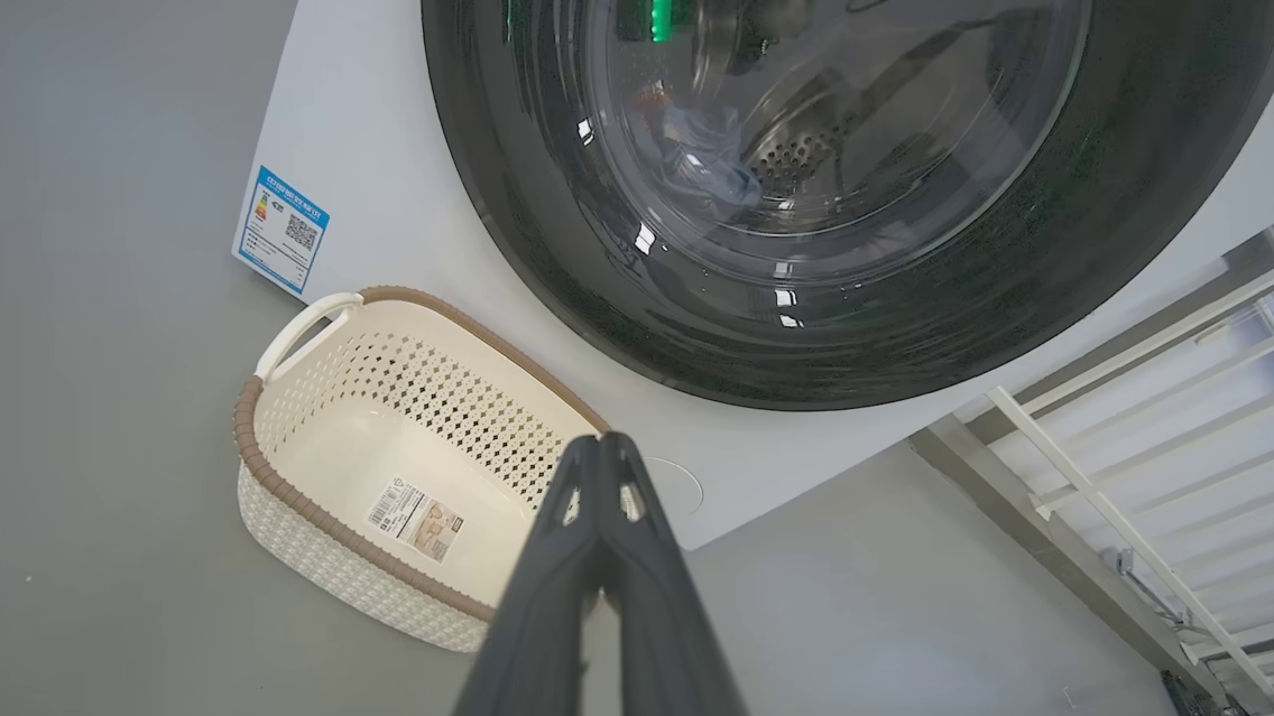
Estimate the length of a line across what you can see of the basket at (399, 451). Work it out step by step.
Physical size ≈ 23.8 cm
Edges: (321, 585), (475, 323)
Size in the image = √((475 - 321)² + (585 - 323)²) = 304 px
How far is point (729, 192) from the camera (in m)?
0.405
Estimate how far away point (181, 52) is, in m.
0.643
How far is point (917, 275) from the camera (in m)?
0.389
